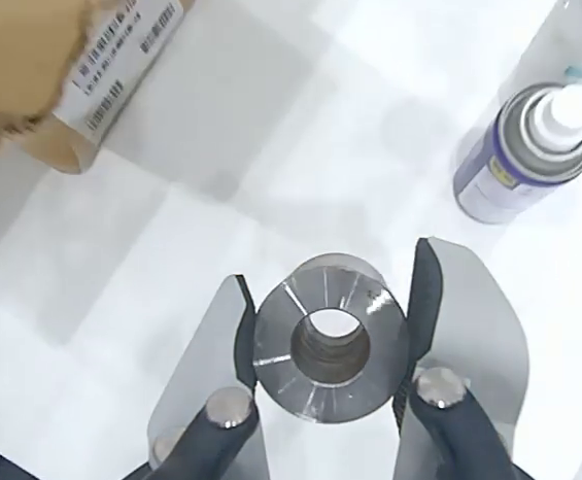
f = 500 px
Quick one: the surface at (174, 135) nearer the lens than the purple spray can at (523, 156)?
A) Yes
B) No
B

Please give distance of the purple spray can at (523, 156) from the surface at (34, 278).
A) 5.7 inches
B) 11.3 inches
C) 8.0 inches
D) 4.1 inches
B

please estimate depth for the surface at (531, 35)
A) 3.3 inches
B) 11.6 inches
C) 21.8 inches
D) 6.2 inches
B

From where the camera sits, does the surface at (34, 278) lie nearer than the surface at (464, 182)?
A) Yes
B) No
B

Camera-to-surface at (276, 182) range?
A) 12.1 inches
B) 41.9 inches
C) 78.1 inches
D) 22.5 inches
A

